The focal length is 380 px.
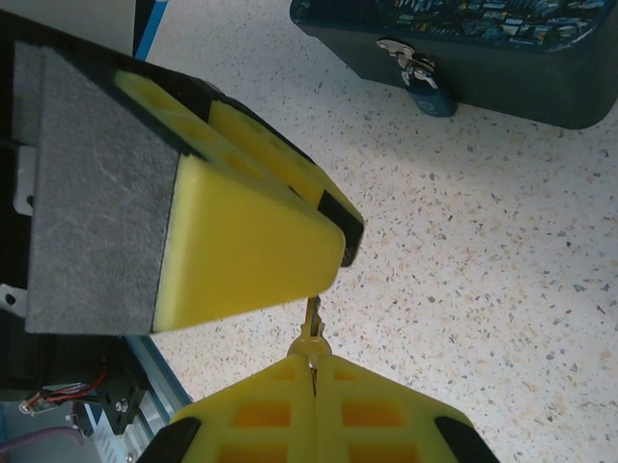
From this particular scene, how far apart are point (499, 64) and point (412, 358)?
156 millimetres

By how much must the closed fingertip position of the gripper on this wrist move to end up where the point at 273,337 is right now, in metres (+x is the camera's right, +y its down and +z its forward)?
(-0.029, 0.043, 0.195)

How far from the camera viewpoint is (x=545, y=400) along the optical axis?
17.3cm

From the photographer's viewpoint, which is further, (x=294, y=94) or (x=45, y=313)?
(x=294, y=94)

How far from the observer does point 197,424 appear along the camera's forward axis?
6.2 cm

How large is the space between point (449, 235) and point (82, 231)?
0.191 m

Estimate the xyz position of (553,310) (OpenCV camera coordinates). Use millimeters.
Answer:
(115, 35, 178)

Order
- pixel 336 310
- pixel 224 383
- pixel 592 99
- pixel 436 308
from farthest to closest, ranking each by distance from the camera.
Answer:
pixel 224 383 > pixel 336 310 > pixel 436 308 > pixel 592 99

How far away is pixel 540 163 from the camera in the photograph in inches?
7.63

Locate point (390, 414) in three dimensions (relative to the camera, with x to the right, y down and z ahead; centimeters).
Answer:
(1.5, 3.3, 7.0)

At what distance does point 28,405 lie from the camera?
38.9 cm

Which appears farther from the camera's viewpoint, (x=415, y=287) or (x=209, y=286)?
(x=415, y=287)

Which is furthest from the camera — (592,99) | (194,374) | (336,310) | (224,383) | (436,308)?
(194,374)

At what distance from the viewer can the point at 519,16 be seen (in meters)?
0.141

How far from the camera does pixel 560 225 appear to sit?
0.600ft

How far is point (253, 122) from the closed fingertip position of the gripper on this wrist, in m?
0.080

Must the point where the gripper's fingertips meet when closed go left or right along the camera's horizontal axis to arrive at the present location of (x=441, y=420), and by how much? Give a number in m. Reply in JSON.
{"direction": "right", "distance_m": 0.020}

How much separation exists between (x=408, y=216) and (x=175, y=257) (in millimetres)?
191

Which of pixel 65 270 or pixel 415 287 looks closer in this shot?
pixel 65 270

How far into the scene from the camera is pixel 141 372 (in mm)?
393

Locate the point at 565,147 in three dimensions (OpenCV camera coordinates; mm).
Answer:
(128, -44, 188)

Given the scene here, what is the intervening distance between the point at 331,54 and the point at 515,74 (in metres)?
0.183

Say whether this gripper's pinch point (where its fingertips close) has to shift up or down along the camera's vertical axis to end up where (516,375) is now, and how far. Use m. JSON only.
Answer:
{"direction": "down", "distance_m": 0.034}

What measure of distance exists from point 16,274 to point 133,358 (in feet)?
1.157

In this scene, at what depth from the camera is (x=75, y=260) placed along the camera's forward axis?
72 millimetres

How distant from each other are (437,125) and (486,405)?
0.530 feet

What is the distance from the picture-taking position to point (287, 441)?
2.27 inches
